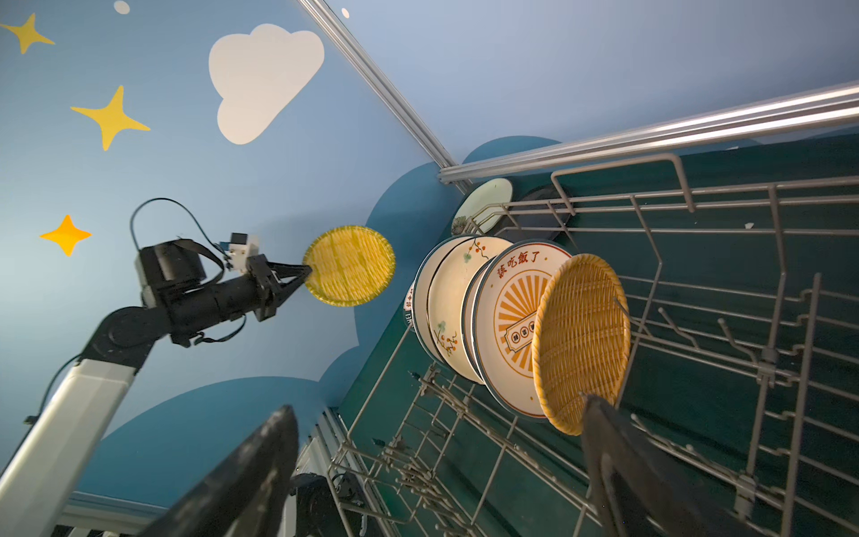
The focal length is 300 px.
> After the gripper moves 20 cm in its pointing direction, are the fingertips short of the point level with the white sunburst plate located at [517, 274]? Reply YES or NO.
YES.
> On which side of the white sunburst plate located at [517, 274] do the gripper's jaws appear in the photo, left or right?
Left.
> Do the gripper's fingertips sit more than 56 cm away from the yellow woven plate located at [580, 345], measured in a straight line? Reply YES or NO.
NO.
